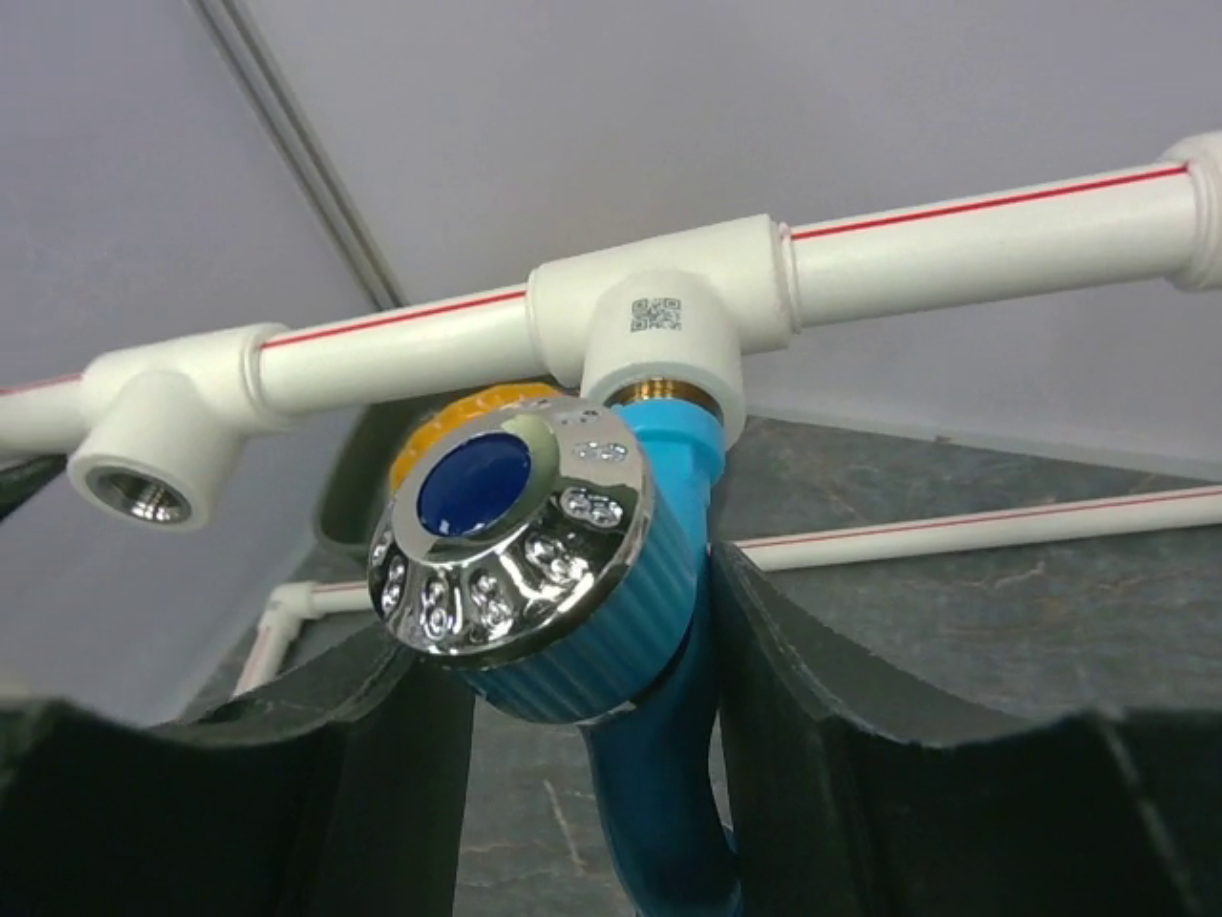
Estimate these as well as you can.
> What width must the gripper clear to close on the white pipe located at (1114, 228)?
Something like 2.3 cm.
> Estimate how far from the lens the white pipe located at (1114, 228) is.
I'd estimate 15.7 cm.
